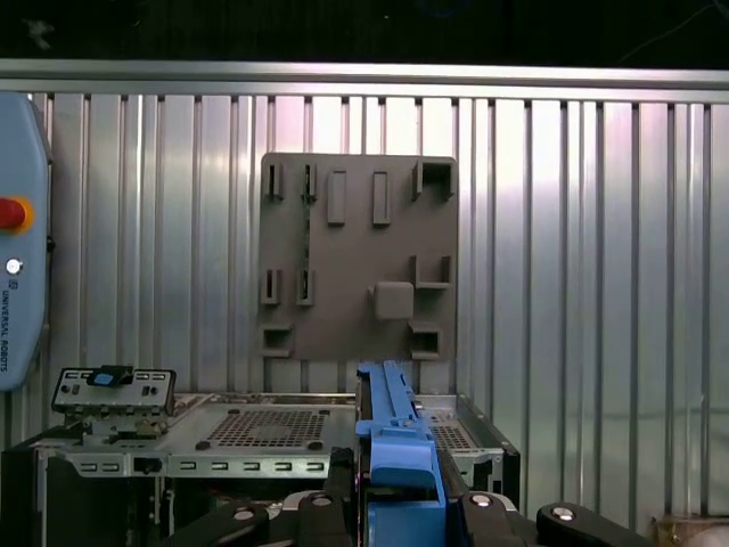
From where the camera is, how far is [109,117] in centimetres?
47.9

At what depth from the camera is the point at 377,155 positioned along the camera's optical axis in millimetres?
473

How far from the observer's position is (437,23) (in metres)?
1.307

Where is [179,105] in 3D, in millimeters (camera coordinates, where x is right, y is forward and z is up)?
(-199, 480, 187)

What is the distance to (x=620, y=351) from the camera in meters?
0.489

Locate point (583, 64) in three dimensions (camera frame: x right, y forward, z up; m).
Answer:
(0.645, 1.314, 0.633)

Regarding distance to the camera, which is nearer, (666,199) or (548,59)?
(666,199)

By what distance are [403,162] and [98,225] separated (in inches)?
13.10

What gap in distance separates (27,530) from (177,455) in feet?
0.379

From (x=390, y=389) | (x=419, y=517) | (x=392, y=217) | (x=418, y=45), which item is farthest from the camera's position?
(x=418, y=45)

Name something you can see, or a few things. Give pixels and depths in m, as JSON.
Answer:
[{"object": "slatted metal counter", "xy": [571, 229], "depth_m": 0.487}, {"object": "grey moulded fixture plate", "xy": [359, 258], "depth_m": 0.472}, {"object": "open black computer case", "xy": [262, 426], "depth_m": 0.366}]

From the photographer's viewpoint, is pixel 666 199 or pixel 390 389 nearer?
pixel 390 389

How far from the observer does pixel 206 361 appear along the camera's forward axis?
47.9 centimetres

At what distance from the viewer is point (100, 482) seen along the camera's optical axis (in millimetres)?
409

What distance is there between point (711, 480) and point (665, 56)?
1.313 meters

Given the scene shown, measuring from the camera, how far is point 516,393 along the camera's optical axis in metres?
0.486

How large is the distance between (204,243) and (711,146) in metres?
0.565

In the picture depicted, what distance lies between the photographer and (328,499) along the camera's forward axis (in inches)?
4.35
